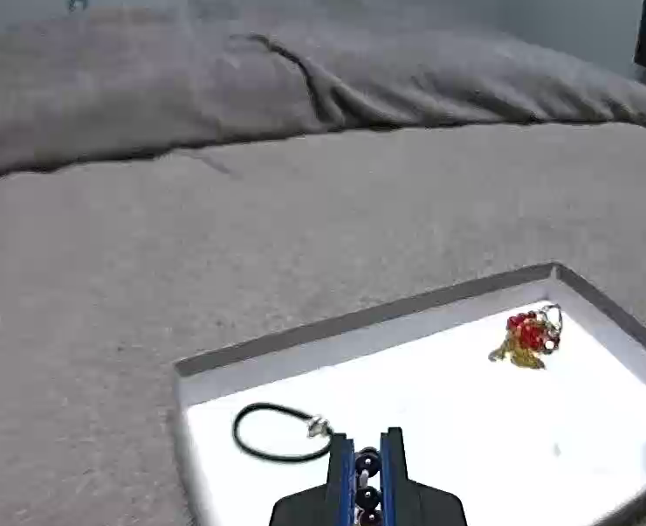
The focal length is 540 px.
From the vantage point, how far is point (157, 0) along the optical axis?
1.937 m

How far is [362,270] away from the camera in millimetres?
446

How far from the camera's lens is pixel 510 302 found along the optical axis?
15.25 inches

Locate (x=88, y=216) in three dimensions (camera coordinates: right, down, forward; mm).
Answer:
(-251, -54, 538)

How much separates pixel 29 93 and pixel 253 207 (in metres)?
0.422

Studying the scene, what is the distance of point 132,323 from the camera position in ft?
1.278

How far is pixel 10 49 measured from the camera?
91.8 cm

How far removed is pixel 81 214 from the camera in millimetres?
541

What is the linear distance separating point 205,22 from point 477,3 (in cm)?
183.9

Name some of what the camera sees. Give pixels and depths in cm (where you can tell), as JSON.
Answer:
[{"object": "shallow white tray", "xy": [632, 344], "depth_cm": 32.7}, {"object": "red bead charm", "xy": [529, 337], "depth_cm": 35.5}, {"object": "black cord bracelet", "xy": [278, 433]}, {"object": "dark purple bead bracelet", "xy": [367, 493]}]

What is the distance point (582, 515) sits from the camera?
239 millimetres

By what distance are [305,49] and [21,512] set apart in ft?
2.265

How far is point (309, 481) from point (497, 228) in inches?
13.27

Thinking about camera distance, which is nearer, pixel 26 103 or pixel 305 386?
pixel 305 386

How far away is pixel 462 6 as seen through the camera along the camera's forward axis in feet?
7.745

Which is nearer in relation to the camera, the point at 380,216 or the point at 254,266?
the point at 254,266

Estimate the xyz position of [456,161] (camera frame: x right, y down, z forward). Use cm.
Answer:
(16.5, -13.0, 65.6)

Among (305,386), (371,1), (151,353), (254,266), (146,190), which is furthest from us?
(371,1)
